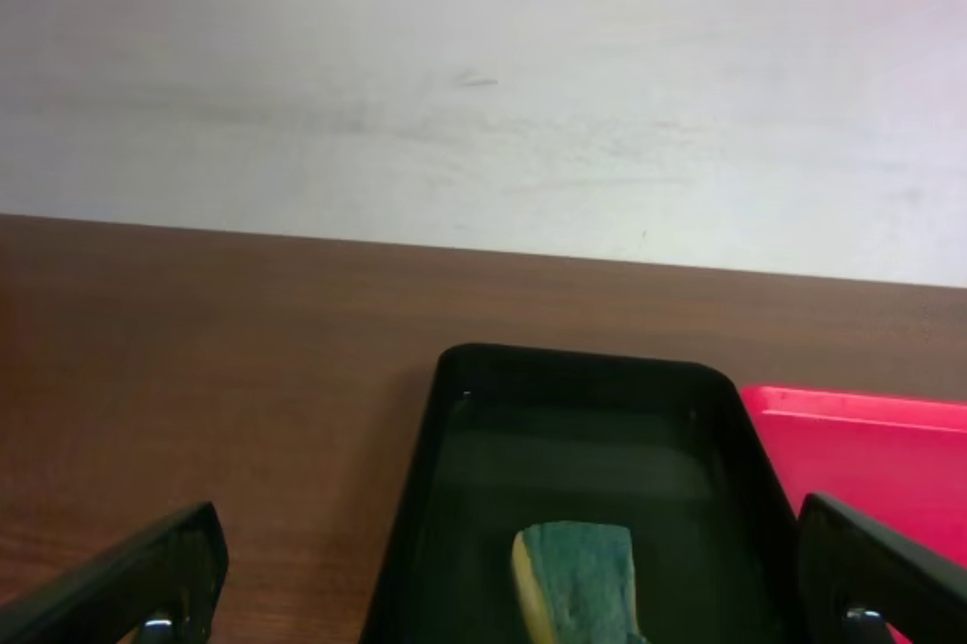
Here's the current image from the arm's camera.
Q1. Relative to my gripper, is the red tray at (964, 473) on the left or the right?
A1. The red tray is positioned to the gripper's right.

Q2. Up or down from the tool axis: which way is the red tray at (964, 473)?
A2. In the gripper frame, pointing straight at the red tray at (964, 473) requires the gripper to move down.

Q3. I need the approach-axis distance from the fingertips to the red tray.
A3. The gripper's remaining advance to be level with the red tray is 221 millimeters.

